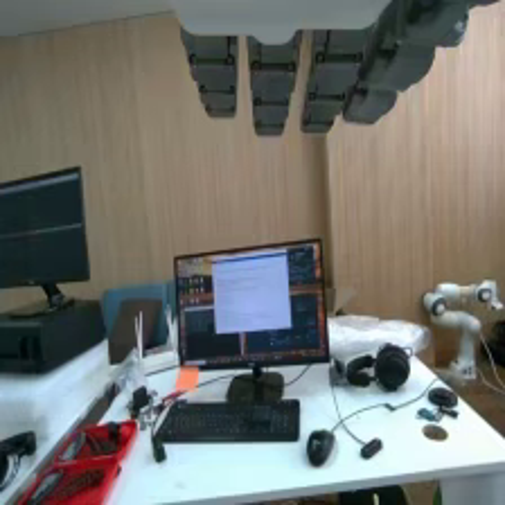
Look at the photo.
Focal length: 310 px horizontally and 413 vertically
Q: Depth to the monitor at 255,309, please. Answer in cm.
A: 109.5 cm
Q: Find the depth of the mouse at 319,445. Answer in cm.
A: 78.7 cm
Q: I need the length of the monitor at 255,309. Answer in cm.
A: 52.9 cm
Q: Where along the depth axis is the black keyboard, counting from the camera (cm)?
A: 91.9 cm
